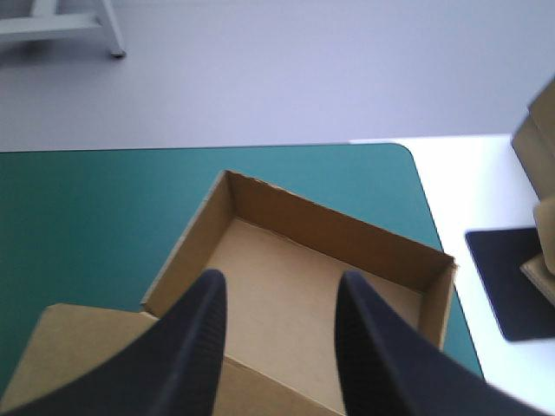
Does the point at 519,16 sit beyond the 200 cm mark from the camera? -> No
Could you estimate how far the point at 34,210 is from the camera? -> About 61.7 cm
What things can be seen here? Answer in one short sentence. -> There is an open cardboard box, a green mat, a white surface, a flat black item, some brown objects at the right edge and two dark gripper fingers.
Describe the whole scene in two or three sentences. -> An open, empty cardboard box sits on a green mat on a white surface, with two dark gripper fingers in front of it. To the right are a flat black item and some brown objects that are partly cut off. A pale grey floor and part of a light-coloured stand or frame show in the background.
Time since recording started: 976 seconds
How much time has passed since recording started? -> 976 seconds
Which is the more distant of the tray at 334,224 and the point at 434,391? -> The tray at 334,224
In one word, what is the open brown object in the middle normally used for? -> Storage
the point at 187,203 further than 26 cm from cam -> Yes
